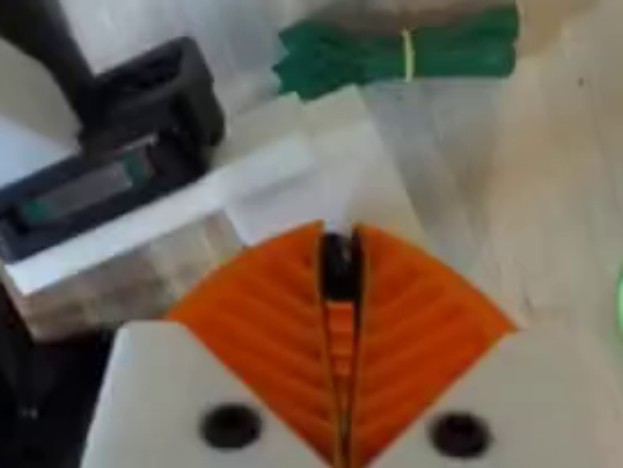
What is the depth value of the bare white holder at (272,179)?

around 17.8 centimetres

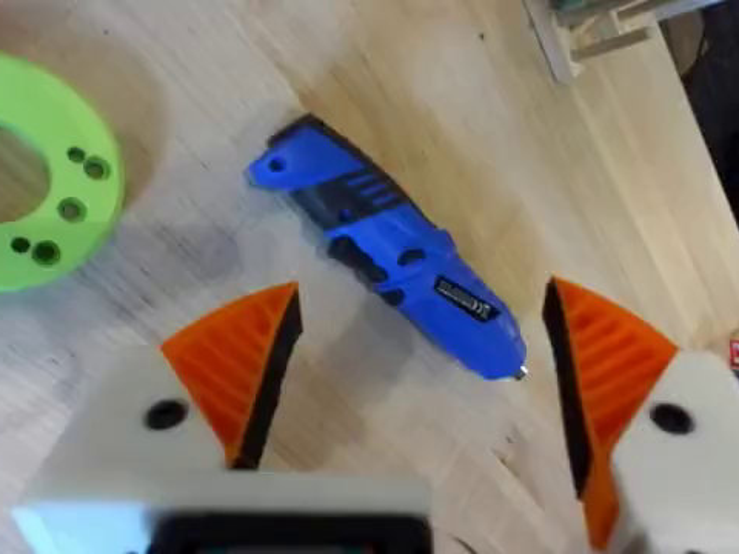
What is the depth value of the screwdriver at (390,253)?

around 28.4 centimetres

